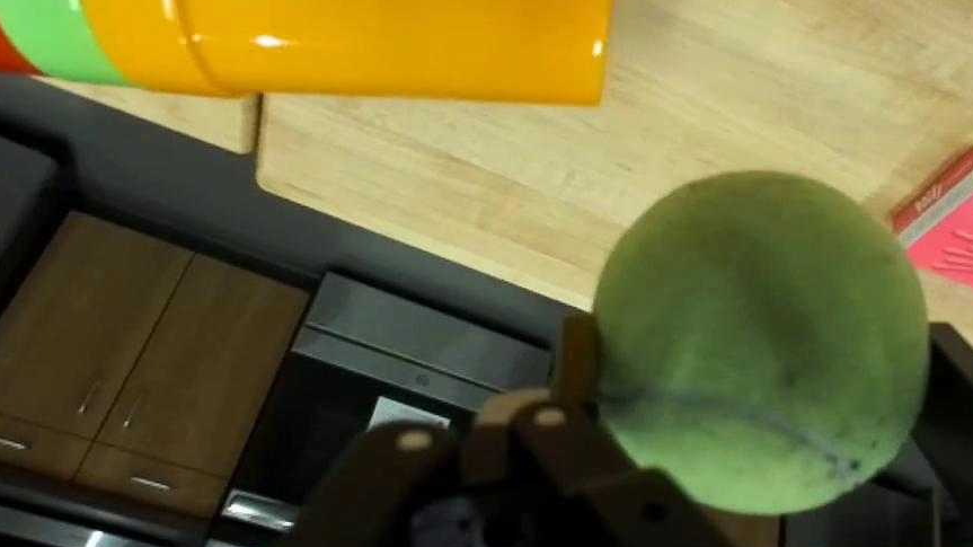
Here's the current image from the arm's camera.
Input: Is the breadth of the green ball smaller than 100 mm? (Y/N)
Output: Y
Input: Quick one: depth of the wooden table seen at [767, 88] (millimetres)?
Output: about 331 mm
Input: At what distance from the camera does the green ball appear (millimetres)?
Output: about 144 mm
